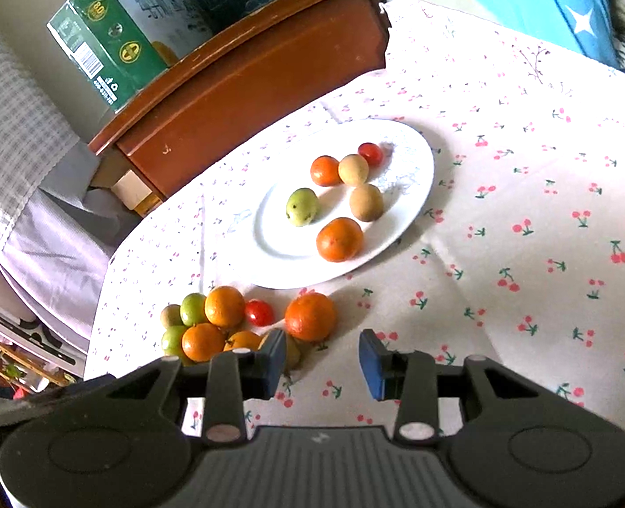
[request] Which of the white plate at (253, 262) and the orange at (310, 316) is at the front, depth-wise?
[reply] The orange.
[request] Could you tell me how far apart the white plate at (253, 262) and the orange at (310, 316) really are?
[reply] 95 millimeters.
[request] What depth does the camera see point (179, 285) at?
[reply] 335 millimeters.
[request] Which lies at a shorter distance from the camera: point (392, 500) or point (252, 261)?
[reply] Point (392, 500).
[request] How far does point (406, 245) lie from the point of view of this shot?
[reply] 219 millimeters.
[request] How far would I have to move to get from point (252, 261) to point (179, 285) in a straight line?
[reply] 113 millimeters.
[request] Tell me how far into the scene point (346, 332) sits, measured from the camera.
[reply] 202 millimeters.
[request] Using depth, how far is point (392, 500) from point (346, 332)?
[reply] 164 millimeters.
